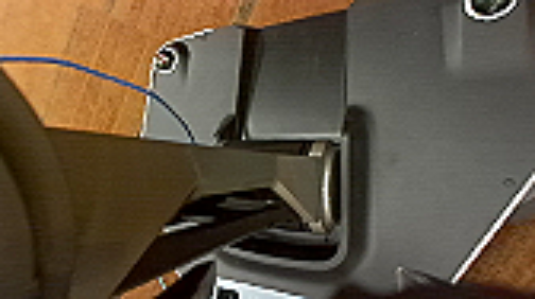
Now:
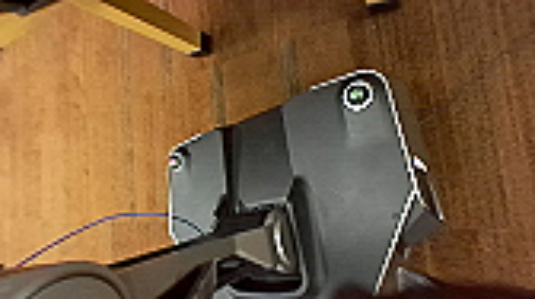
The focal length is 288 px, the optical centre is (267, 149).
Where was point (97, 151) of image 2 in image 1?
[53, 47]
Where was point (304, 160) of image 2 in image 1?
[370, 85]
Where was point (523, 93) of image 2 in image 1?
out of view
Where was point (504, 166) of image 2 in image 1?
out of view
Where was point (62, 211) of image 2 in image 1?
out of view
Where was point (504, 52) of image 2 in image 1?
out of view
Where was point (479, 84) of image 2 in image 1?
out of view
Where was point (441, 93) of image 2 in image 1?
out of view
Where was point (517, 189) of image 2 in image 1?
out of view
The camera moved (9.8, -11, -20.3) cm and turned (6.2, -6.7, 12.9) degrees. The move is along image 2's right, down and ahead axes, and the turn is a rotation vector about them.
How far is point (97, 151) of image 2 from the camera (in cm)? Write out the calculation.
In image 1: (53, 47)
Lens distortion: small
With the camera's turn undone = (53, 47) rotated by (-6.2, 6.7, -12.9) degrees = (93, 128)
Parallax in y = 128 - 151 = -23 px
Pixels from centre = 128 - 149 = -21 px
Depth = (focal length * move down - pixels from centre * move ahead) / parallax = (288 * (-11) - (-21) * (-20.3)) / (-23) = (-3168 - 426.3) / (-23) = -3594.3 / (-23) = 156.3 cm
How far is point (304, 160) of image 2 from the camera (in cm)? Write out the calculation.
In image 1: (370, 85)
Lens distortion: small
With the camera's turn undone = (370, 85) rotated by (-6.2, 6.7, -12.9) degrees = (392, 89)
Parallax in x = 392 - 304 = 88 px
Pixels from centre = 392 - 267 = 125 px
Depth = (focal length * move right - pixels from centre * move ahead) / parallax = (288 * 9.8 - 125 * (-20.3)) / 88 = (2822.4 - (-2537.5)) / 88 = 5359.9 / 88 = 60.9 cm
